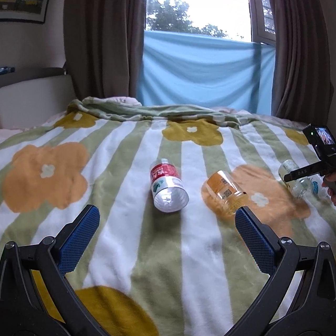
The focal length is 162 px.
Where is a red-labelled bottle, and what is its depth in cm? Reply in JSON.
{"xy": [166, 183], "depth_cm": 28.6}
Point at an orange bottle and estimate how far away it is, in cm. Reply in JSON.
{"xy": [223, 193], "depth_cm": 29.1}
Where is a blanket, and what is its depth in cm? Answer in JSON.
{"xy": [115, 157], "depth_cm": 46.5}
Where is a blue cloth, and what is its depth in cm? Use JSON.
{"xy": [205, 73], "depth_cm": 102.4}
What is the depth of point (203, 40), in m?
0.888
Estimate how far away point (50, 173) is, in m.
0.338
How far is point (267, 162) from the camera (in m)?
0.459
